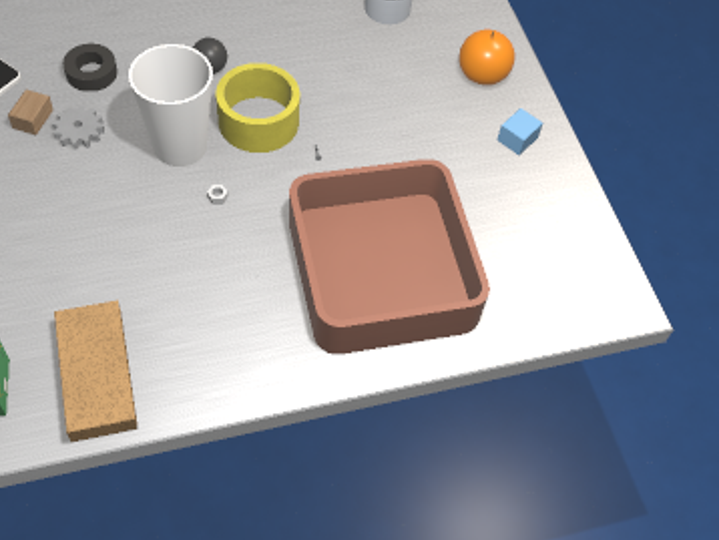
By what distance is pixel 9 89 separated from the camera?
1.109m

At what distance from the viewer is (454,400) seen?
1836mm

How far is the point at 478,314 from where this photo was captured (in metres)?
0.954

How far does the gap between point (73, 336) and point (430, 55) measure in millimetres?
563

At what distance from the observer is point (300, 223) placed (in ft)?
3.178

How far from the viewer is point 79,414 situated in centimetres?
87.4

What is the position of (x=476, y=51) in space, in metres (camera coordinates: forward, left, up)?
(1.124, -0.139, 0.258)

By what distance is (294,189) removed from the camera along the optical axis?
3.253ft

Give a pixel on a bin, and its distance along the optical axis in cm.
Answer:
(386, 255), 101.9 cm

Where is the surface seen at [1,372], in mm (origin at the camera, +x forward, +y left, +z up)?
(886, 331, -95)

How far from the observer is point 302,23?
1.206 meters

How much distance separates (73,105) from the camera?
3.626 feet
